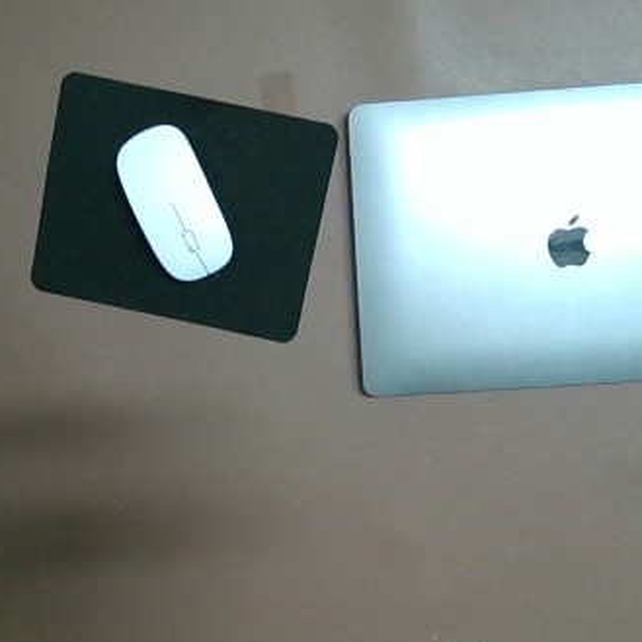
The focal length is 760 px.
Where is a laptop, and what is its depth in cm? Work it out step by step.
Location: (566, 237)
Edges: (565, 91), (583, 383)
Apparent span = sqrt((583 - 565)^2 + (383 - 91)^2) = 293 px
Real span: about 20.8 cm
Depth = focal length * real span / apparent span = 760 * 20.8 / 293 = 54.0 cm
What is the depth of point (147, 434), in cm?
58.9
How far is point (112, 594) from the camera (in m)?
0.612
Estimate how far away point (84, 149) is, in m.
0.555
